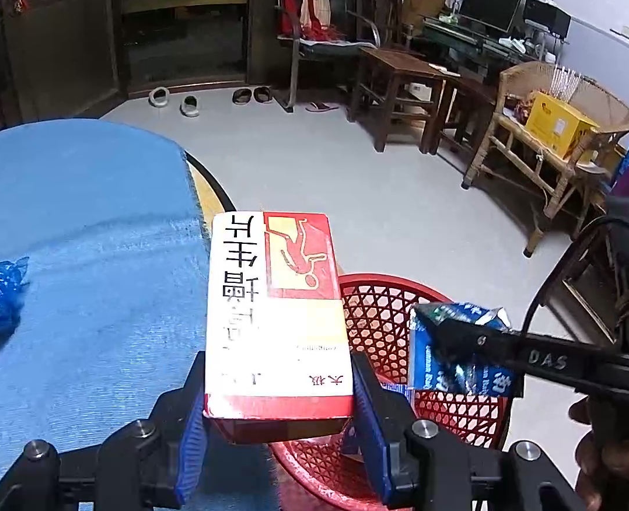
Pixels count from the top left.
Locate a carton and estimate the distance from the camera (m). (277, 326), 0.1 m
